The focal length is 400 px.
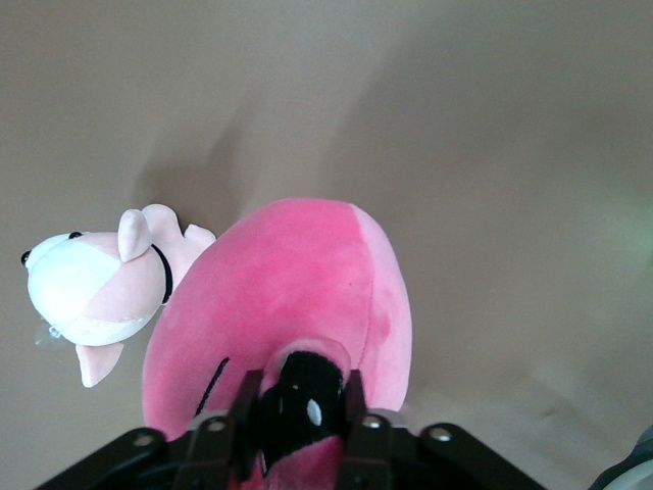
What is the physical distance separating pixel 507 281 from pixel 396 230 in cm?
16.6

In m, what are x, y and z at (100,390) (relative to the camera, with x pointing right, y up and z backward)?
(-0.325, -0.205, -0.557)

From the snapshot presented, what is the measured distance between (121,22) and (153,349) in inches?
14.69

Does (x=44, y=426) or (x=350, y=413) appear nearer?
(x=350, y=413)

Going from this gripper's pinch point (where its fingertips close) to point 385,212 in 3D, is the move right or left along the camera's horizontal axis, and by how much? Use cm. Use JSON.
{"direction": "right", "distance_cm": 7.9}

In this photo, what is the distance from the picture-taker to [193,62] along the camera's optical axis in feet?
1.36

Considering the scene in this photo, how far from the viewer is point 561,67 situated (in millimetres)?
425

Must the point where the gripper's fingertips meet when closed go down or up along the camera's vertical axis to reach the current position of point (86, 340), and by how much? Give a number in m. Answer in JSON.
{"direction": "down", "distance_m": 0.022}

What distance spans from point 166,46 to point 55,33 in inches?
4.40

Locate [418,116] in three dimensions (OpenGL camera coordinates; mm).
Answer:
(100, 145, -440)

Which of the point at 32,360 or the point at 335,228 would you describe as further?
the point at 32,360

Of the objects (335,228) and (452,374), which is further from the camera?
(452,374)

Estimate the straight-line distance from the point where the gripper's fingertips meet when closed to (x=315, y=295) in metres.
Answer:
0.04

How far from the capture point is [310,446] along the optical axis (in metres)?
0.12

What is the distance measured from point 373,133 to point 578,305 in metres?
0.36

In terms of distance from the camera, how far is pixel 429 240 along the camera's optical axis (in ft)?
1.61

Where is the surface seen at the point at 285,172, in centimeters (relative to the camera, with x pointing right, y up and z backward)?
(-5.1, 8.6, -45.7)

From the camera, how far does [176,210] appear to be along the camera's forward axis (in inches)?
18.48

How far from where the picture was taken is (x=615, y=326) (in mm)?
541

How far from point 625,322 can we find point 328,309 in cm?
56.1

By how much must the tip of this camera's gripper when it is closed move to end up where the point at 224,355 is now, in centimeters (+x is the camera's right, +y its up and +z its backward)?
(-3.3, 1.4, -0.1)

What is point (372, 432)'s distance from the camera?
0.11m

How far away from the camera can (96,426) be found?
0.58m

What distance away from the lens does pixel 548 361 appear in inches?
22.05

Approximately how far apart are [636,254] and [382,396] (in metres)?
0.51

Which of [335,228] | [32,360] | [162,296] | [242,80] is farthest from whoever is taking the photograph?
[32,360]

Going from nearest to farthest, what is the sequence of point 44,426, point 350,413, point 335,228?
point 350,413 → point 335,228 → point 44,426
